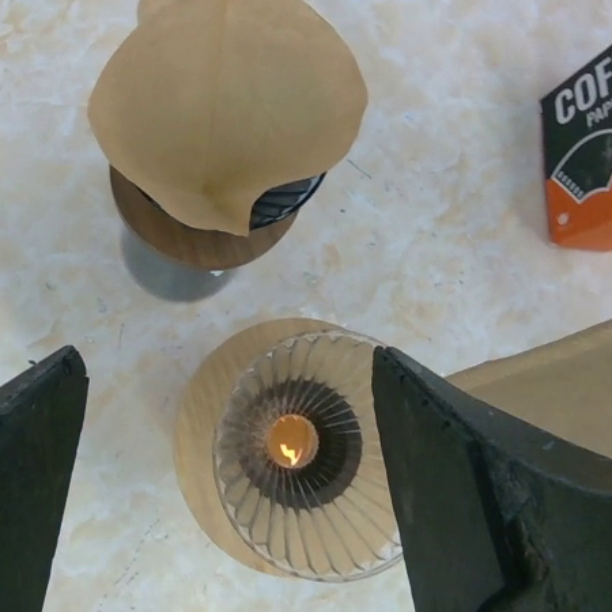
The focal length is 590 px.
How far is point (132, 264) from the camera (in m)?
0.427
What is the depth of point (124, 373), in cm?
41.0
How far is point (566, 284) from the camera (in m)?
0.477
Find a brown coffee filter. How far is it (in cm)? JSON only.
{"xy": [229, 102], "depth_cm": 27.8}
